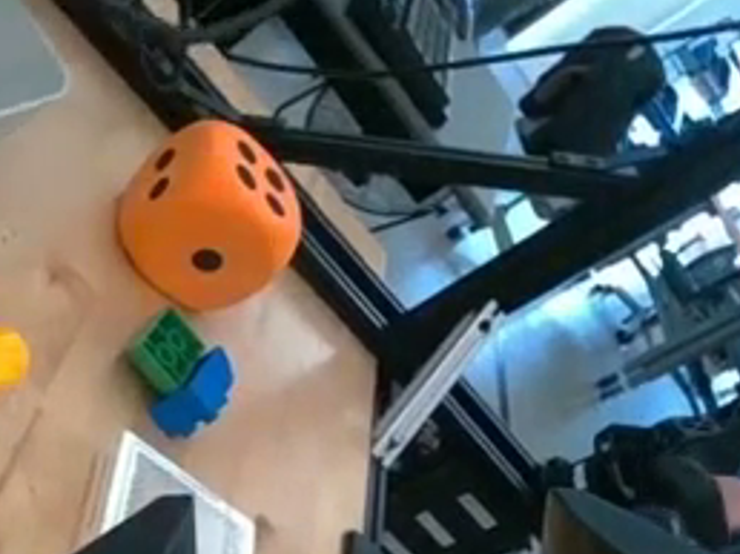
Q1. To tow the die at (x=210, y=219) toward the nearer side edge of the picture, do you pull it left?
A1. yes

Q2. Which of the small green brick at (x=167, y=348) or the die at (x=210, y=219) leaves more empty space between itself and the top of the image?
A2. the small green brick

Q3. Should someone behind the camera, looking the same way, grab the small green brick at (x=167, y=348) with their right or left hand if they want to reach across their body?
A3. right

